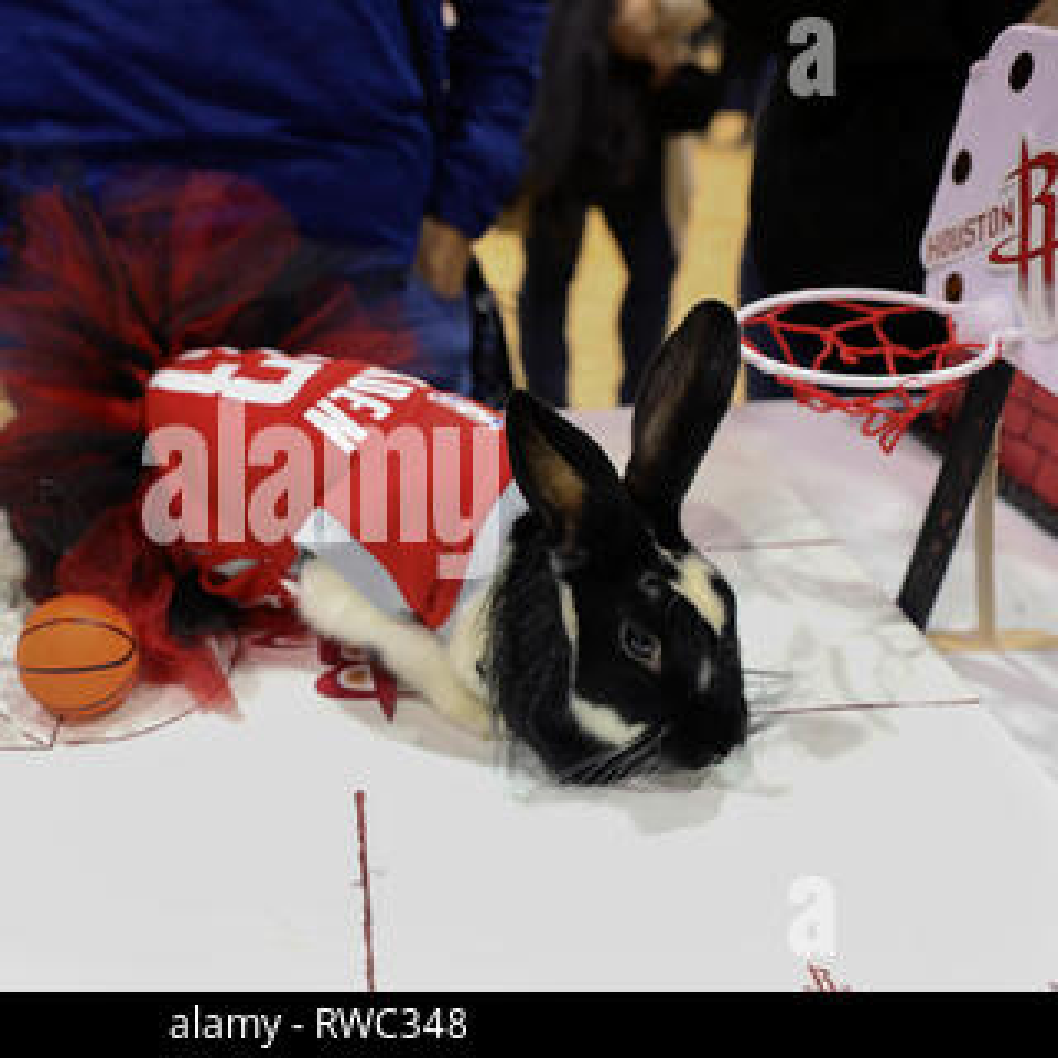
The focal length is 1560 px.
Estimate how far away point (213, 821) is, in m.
0.695
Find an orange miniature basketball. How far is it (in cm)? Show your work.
Pixel: (77, 656)
Edges: (57, 596), (97, 715)
Span in the image = √((97 − 57)² + (715 − 596)²) = 126 px
Actual span ≈ 6.0 cm
Distance from the camera = focal length × actual span ÷ span in the image = 1560 × 6.0 ÷ 126 = 74.3 cm
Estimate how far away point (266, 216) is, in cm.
82.9
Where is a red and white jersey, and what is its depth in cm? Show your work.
Pixel: (325, 477)
Edges: (150, 438), (514, 520)
Span in the image = √((514 − 150)² + (520 − 438)²) = 373 px
Actual span ≈ 18.1 cm
Distance from the camera = focal length × actual span ÷ span in the image = 1560 × 18.1 ÷ 373 = 75.7 cm
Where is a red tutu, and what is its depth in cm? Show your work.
Pixel: (107, 358)
Edges: (81, 590), (200, 173)
Span in the image = √((200 − 81)² + (590 − 173)²) = 434 px
Actual span ≈ 22.4 cm
Distance from the camera = focal length × actual span ÷ span in the image = 1560 × 22.4 ÷ 434 = 80.5 cm
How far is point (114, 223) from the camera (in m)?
0.829
